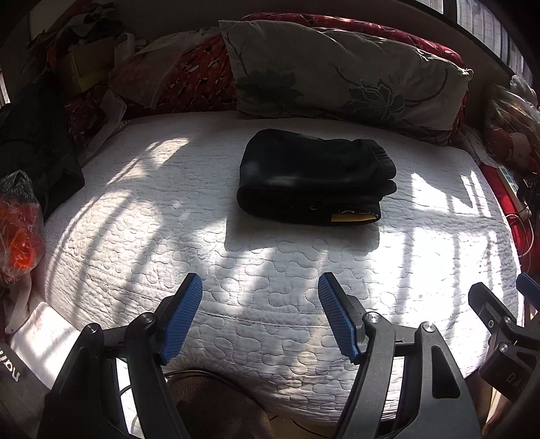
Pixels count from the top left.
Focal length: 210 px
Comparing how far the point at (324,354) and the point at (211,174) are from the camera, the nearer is the point at (324,354).
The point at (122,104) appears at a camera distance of 47.2 cm.
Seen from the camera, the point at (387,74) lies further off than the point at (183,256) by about 6.9 cm.
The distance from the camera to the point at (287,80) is 39.1 cm.
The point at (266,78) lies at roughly 39.6 cm from the camera.
